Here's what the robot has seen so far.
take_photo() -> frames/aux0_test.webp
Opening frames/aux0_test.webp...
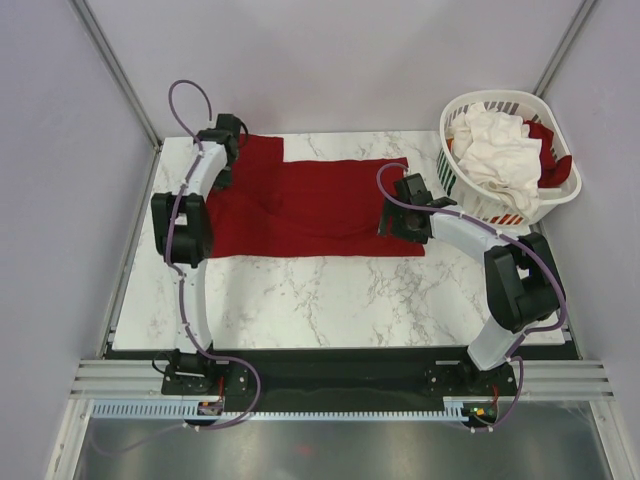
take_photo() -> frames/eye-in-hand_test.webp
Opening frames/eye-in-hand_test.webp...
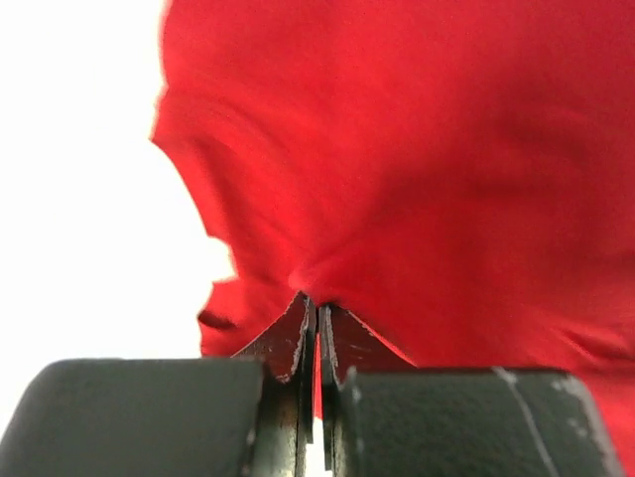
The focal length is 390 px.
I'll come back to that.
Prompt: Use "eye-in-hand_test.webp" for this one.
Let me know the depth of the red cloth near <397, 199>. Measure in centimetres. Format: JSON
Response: {"result_cm": 18}

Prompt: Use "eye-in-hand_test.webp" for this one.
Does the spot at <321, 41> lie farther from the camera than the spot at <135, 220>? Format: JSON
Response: {"result": false}

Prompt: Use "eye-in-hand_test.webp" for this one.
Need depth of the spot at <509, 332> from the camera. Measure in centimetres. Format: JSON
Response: {"result_cm": 19}

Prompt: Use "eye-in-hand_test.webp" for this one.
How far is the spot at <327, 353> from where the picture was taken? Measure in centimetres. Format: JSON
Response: {"result_cm": 8}

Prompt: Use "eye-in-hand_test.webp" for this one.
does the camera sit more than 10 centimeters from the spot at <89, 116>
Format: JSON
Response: {"result": true}

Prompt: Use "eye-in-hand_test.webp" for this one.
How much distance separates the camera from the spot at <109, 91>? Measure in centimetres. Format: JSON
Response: {"result_cm": 26}

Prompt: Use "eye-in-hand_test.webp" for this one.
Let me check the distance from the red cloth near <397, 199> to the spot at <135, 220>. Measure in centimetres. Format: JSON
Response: {"result_cm": 22}

